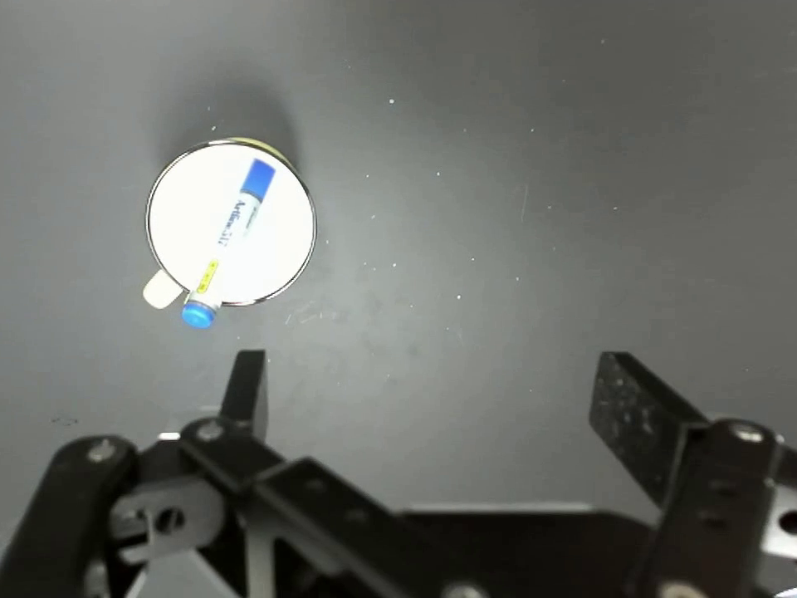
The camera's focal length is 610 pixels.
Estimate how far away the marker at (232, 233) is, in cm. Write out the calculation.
Real size ≈ 10.0 cm
Edges: (192, 326), (264, 162)
Size in the image = √((264 − 192)² + (326 − 162)²) = 179 px
Distance = focal length × real size ÷ size in the image = 610 × 10.0 ÷ 179 = 34.1 cm
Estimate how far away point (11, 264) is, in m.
0.432
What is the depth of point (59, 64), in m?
0.389
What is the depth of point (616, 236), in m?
0.453
